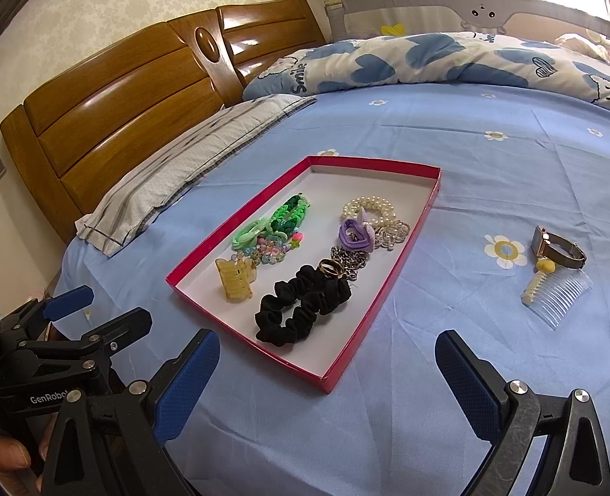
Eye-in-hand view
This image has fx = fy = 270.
The segment joining the rumpled blue-and-white quilt near x=449, y=60 and the striped pillow near x=186, y=161 has a length of 0.825 m.
The estimated depth of the striped pillow near x=186, y=161 from the camera is 0.554 m.
Measured in 3D, the distance from pixel x=386, y=202 to the black scrunchie near x=303, y=304 is 0.164 m.
The camera sees the shallow red tray near x=233, y=220 at a depth of 0.325 m.
Of the black scrunchie near x=303, y=304 and the rumpled blue-and-white quilt near x=449, y=60, the shallower in depth is the black scrunchie.
